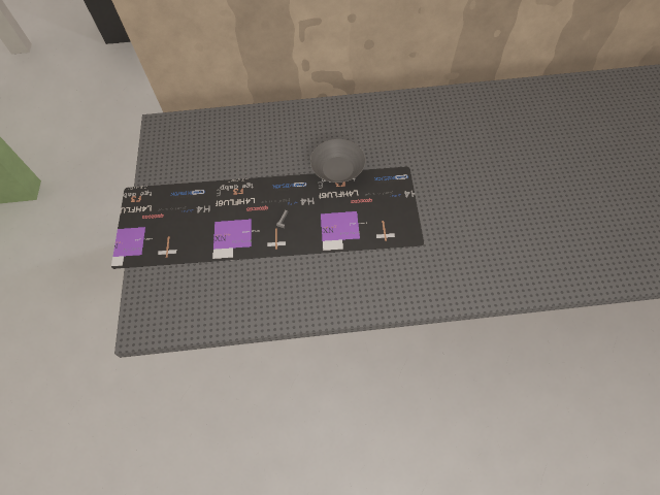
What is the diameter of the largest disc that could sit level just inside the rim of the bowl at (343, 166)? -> approximately 118 mm
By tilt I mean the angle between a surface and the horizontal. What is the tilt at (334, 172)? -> approximately 0°
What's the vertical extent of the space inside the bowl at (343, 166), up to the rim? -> approximately 30 mm
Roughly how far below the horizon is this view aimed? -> approximately 61°
